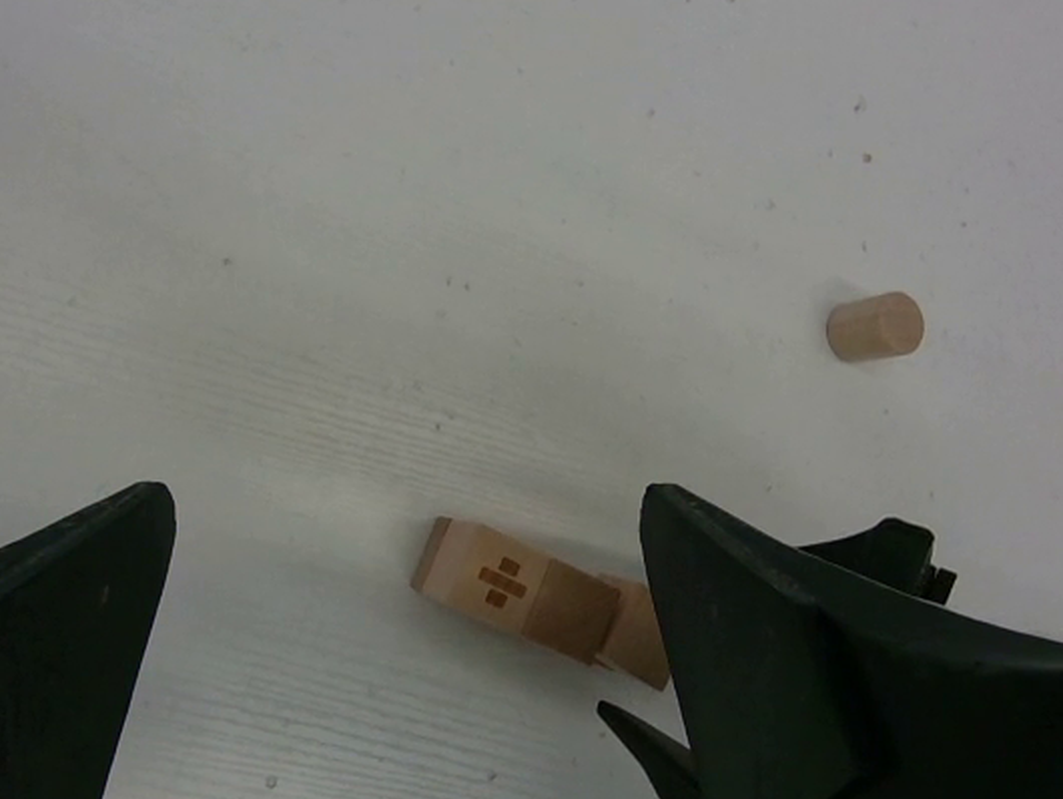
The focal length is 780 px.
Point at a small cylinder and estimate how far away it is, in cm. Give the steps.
Position in the image: (877, 328)
Opposite edges: (869, 297), (881, 358)
Span in pixels = √((881 − 869)² + (358 − 297)²) = 62 px
Actual span ≈ 3.0 cm
Distance = focal length × actual span / span in pixels = 780 × 3.0 / 62 = 37.7 cm
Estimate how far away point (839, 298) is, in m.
0.388
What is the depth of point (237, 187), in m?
0.294
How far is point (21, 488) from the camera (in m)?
0.261
